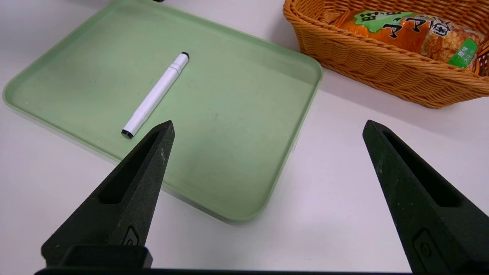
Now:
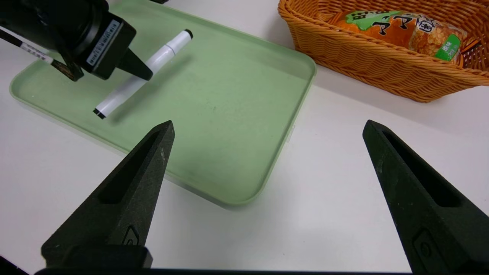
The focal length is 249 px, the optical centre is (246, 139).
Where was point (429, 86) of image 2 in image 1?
[442, 93]
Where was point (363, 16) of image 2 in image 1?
[373, 17]
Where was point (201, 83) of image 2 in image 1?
[202, 88]
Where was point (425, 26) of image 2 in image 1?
[440, 29]
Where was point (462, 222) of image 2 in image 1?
on the gripper
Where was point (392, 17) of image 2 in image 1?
[404, 19]
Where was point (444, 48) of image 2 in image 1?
[459, 53]
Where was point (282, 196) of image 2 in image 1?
[287, 210]
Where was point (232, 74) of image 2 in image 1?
[234, 78]
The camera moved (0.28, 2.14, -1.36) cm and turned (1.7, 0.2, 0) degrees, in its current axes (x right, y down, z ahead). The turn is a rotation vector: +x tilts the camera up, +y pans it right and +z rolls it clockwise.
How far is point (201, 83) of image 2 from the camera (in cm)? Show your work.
Match in image 1: (202, 88)
Lens distortion: small
Corrected for the turn = (202, 88) rotated by (-1.7, -0.2, 0) degrees = (201, 96)
Shift in y = 96 - 83 = 13 px
Pixels from centre = 96 - 139 = -43 px
Depth = (focal length × move down - pixels from centre × move ahead) / shift = (249 × 2.14 - (-43) × (-1.36)) / 13 = (532.86 - 58.48) / 13 = 474.38 / 13 = 36.5 cm
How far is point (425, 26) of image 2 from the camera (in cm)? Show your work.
Match in image 1: (440, 29)
Lens distortion: small
Corrected for the turn = (440, 29) rotated by (-1.7, -0.2, 0) degrees = (436, 38)
Shift in y = 38 - 26 = 12 px
Pixels from centre = 38 - 139 = -101 px
Depth = (focal length × move down - pixels from centre × move ahead) / shift = (249 × 2.14 - (-101) × (-1.36)) / 12 = (532.86 - 137.36) / 12 = 395.5 / 12 = 33.0 cm
